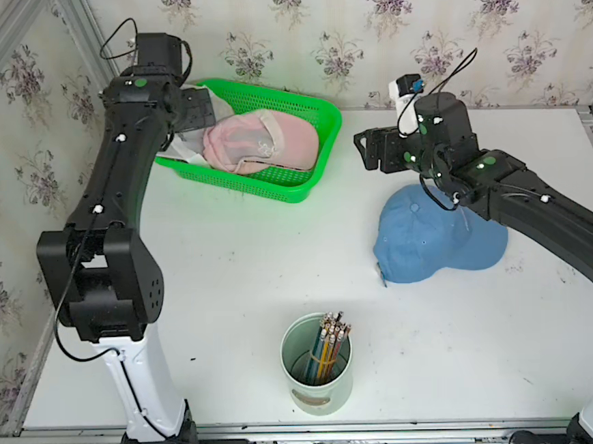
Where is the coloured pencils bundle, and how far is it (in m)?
(334, 329), 0.699 m
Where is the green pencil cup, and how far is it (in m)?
(330, 397), 0.787 m
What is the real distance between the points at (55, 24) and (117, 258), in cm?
71.6
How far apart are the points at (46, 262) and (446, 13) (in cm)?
89.4
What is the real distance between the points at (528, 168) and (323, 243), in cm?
49.6
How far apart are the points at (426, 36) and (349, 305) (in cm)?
61.0
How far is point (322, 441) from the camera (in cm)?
77.6
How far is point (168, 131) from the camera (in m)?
0.645
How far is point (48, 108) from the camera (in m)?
0.960
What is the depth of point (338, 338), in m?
0.697
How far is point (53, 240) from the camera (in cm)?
48.7
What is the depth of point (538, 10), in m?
1.080
